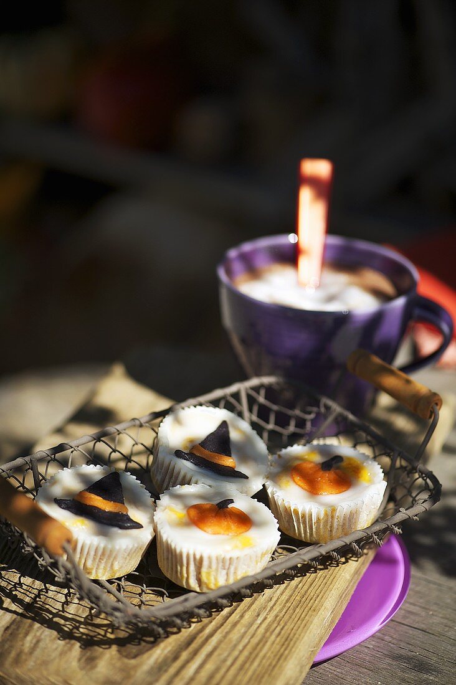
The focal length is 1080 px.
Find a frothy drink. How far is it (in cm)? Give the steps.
Location: (321, 296)
Edges: (235, 284), (396, 291)
Span in the image = sqrt((396 - 235)^2 + (291 - 284)^2) = 161 px
Actual span: about 10.3 cm
Distance from the camera = focal length * actual span / span in the image = 1080 * 10.3 / 161 = 69.1 cm
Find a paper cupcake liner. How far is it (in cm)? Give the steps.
Location: (209, 563)
Edges: (159, 563), (266, 563)
Span in the image = 266 - 159 = 107 px
Actual span: about 5.0 cm
Distance from the camera = focal length * actual span / span in the image = 1080 * 5.0 / 107 = 50.5 cm
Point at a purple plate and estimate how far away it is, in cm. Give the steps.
Location: (371, 600)
Edges: (319, 663), (405, 549)
Span in the image = sqrt((405 - 319)^2 + (663 - 549)^2) = 143 px
Actual span: about 7.5 cm
Distance from the camera = focal length * actual span / span in the image = 1080 * 7.5 / 143 = 56.6 cm
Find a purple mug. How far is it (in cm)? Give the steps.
Location: (322, 329)
Edges: (222, 311), (451, 331)
Span in the image = sqrt((451 - 222)^2 + (331 - 311)^2) = 230 px
Actual span: about 13.9 cm
Distance from the camera = focal length * actual span / span in the image = 1080 * 13.9 / 230 = 65.3 cm
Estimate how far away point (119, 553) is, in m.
0.51
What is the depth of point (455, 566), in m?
0.61
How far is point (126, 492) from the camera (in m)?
0.54
